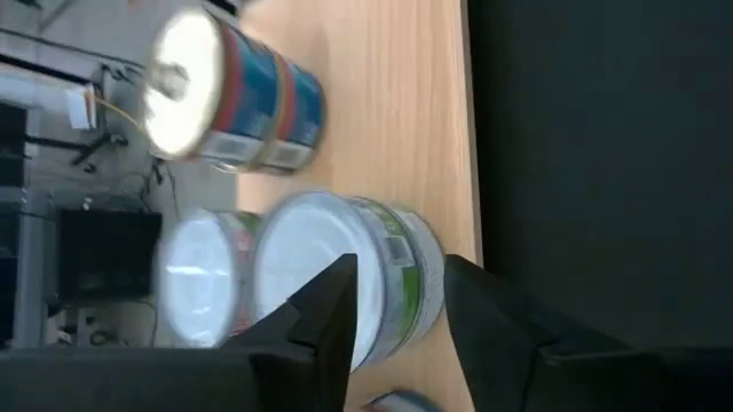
how far past the spot at pixel [275, 228] is the spot at pixel [96, 284], depth-wise
[cm] Digits only. Answer: 164.5
Give the depth of the spot at pixel [628, 16] relative to the camera. [cm] Digits only. Answer: 19.2
Say how far the spot at pixel [294, 230] is from the spot at pixel [570, 288]. [cm] Digits only. Answer: 15.2
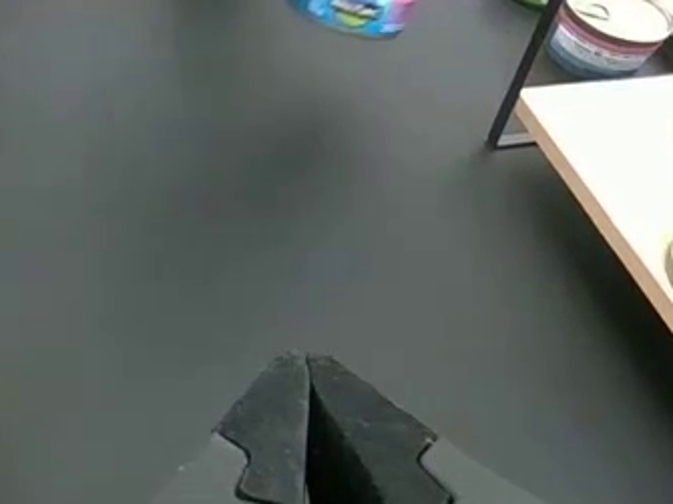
how far past the spot at pixel [127, 460] is the spot at pixel [661, 496], depth-wise
[cm] Digits only. Answer: 6.0
Give the depth of the spot at pixel [171, 233] relative to the camera. [cm] Digits only. Answer: 37.5
Say how far the spot at pixel [123, 428] is from the spot at pixel [217, 260]. [cm] Digits only. Answer: 11.3
